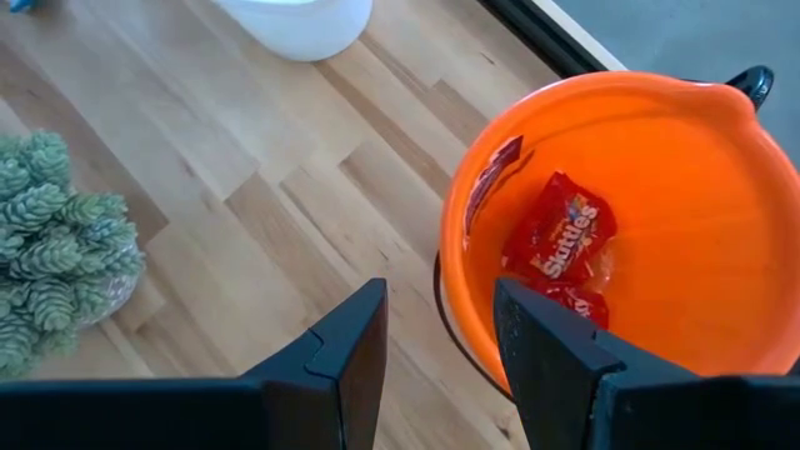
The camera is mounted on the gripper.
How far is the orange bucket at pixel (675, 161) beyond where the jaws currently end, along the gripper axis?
123 mm

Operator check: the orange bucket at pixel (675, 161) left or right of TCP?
right

